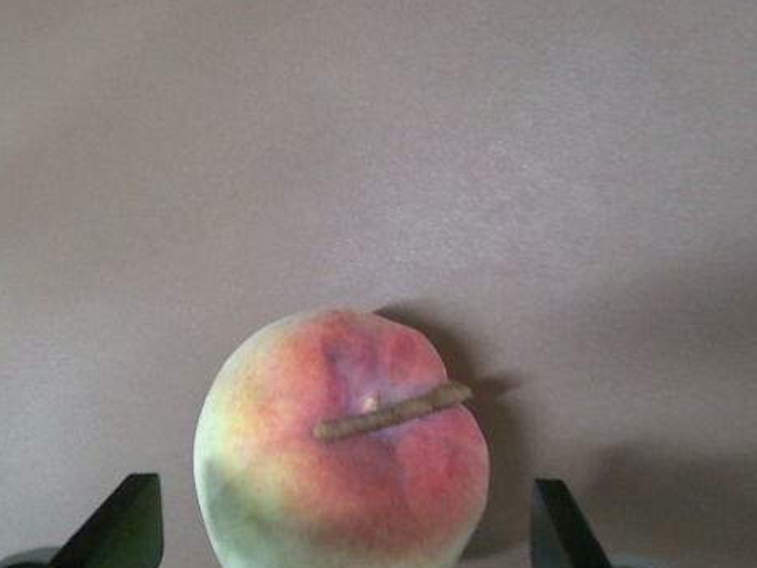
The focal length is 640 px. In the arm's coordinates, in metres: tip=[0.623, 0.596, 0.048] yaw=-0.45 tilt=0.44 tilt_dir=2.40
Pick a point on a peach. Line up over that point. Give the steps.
Peach: pixel (335, 531)
Where the gripper would land: (351, 493)
Error right in the picture ≈ 0.006 m (as if seen from straight overhead; perspective puts the point's pixel left of the landing spot)
Error up in the picture ≈ -0.003 m
Picture right, in the arm's axes = (cos(yaw), sin(yaw)) = (cos(-0.45), sin(-0.45)) = (0.900, -0.435)
Picture up, in the arm's axes = (-sin(yaw), cos(yaw)) = (0.435, 0.900)
Move = error right × picture right + error up × picture up = 0.006 × (0.900, -0.435) + (-0.003) × (0.435, 0.900) = (0.004, -0.005) m
Goal = tip + move = (0.623, 0.596) + (0.004, -0.005) = (0.627, 0.591) m
Length of the move = √(0.004² + (-0.005)²) = 0.006 m
Lined up before moving (within 0.02 m)? 0.006 < 0.02, so yes
